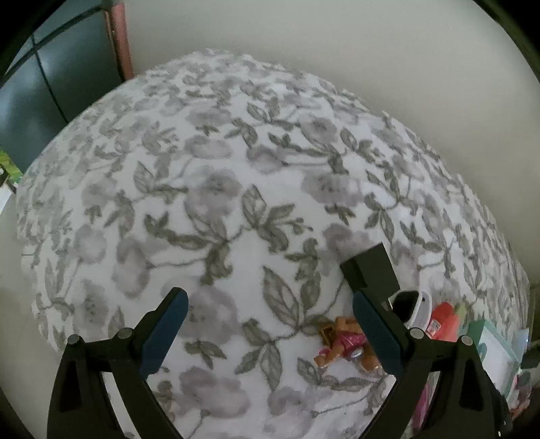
[request] At which pixel can you see a charger, and how far away, in metres?
[reply] [371, 270], 0.163 meters
